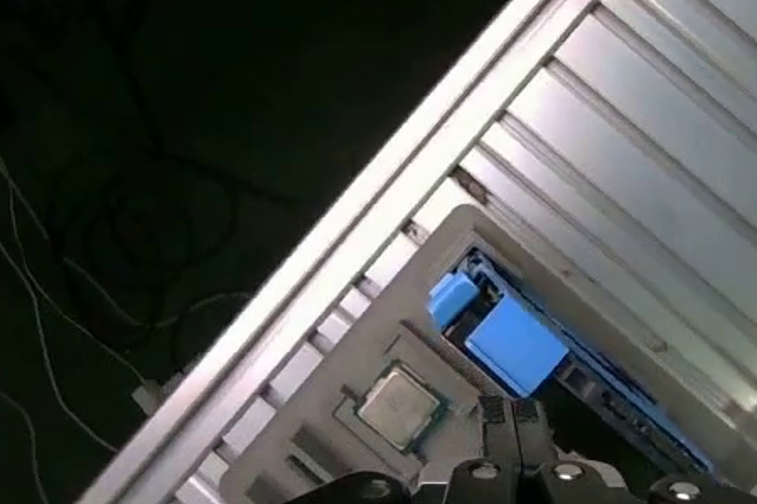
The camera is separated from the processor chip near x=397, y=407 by 34.2 cm.
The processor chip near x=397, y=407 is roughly 3.4 cm across.
